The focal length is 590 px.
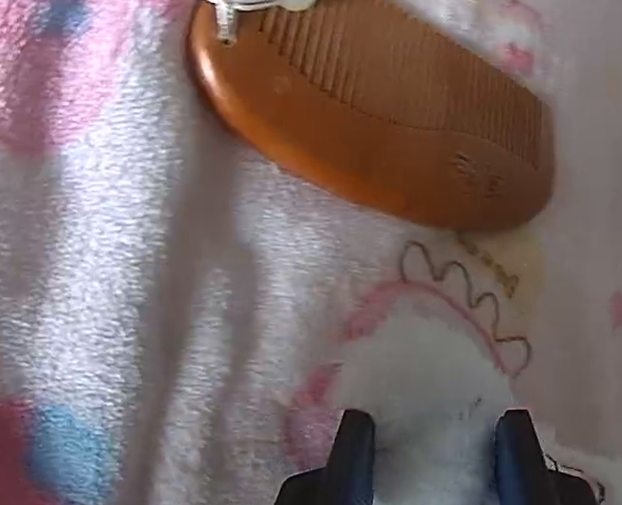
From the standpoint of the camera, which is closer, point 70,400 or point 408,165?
point 70,400

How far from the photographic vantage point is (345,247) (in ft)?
0.409

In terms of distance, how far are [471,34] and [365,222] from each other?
0.195 ft

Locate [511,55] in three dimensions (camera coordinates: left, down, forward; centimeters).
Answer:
(-5.4, -5.6, 15.1)

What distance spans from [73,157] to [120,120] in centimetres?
1.0

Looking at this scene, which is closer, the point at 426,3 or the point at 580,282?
the point at 426,3

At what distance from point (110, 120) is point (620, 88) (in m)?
0.180

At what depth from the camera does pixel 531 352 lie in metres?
0.161

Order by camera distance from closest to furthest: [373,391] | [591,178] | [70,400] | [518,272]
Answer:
[70,400], [373,391], [518,272], [591,178]

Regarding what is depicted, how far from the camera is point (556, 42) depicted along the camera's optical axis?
164 millimetres

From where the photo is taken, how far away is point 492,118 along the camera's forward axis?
0.485 ft

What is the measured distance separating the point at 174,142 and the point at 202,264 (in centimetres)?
2.2

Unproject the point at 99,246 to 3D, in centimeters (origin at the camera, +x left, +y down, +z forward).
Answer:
(3.5, -0.1, 9.3)

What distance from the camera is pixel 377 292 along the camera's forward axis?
0.129m

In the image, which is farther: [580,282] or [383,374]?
[580,282]

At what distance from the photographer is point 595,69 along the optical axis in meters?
0.179

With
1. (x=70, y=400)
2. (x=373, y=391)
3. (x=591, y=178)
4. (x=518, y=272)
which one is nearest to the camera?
(x=70, y=400)

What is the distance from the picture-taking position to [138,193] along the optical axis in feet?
0.315

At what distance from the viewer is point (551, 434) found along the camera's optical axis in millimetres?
167

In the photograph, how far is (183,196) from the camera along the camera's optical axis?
0.102 metres

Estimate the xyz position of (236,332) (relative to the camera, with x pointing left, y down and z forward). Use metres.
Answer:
(0.014, 0.015, 0.109)

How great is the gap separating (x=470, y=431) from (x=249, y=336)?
0.173 ft

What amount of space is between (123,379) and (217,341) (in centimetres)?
2.0
